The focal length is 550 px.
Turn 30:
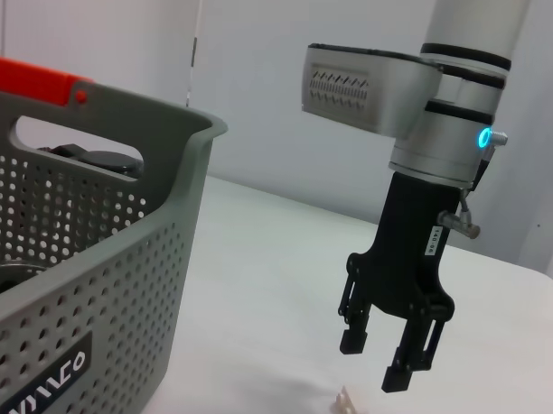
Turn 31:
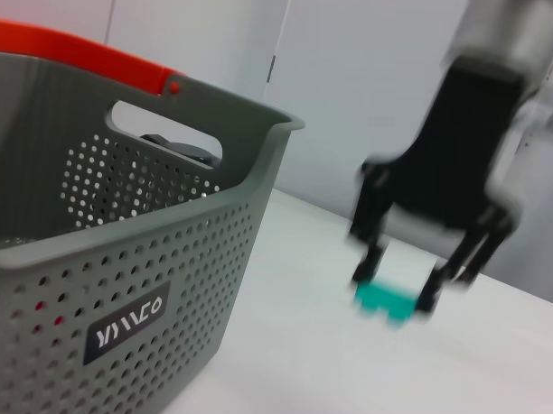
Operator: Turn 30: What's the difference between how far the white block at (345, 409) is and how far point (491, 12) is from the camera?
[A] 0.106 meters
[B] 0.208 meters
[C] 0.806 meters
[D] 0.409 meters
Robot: A
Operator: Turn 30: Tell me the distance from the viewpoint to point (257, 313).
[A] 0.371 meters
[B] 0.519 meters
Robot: B
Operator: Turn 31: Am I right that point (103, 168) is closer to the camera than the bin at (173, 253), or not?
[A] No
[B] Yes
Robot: A
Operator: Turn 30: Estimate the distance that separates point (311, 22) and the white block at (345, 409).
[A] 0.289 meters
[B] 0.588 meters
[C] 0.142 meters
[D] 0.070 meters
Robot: B
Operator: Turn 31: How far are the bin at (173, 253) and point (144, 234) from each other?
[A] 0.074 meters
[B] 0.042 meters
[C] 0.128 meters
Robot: B
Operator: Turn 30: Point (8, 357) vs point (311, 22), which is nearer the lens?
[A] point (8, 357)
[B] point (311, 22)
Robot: A
